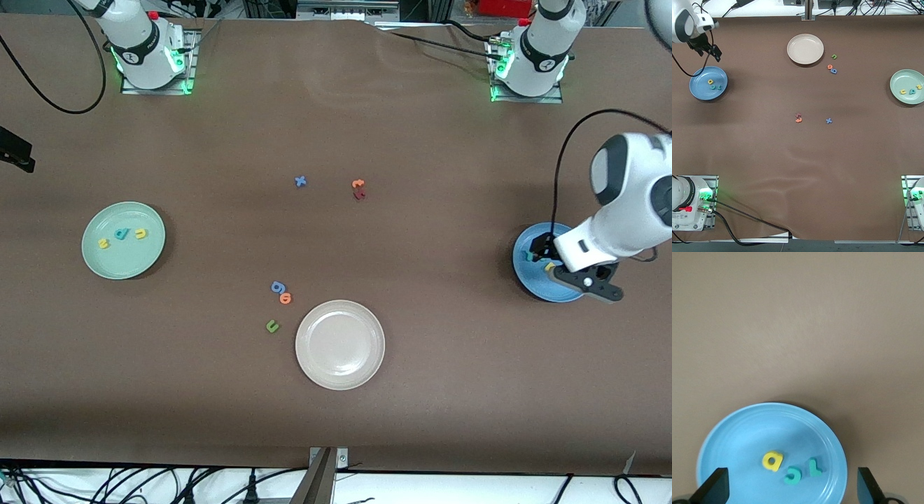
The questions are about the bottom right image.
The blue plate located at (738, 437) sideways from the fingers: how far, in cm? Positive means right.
-8.4
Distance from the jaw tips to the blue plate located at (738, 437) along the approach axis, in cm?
13.3
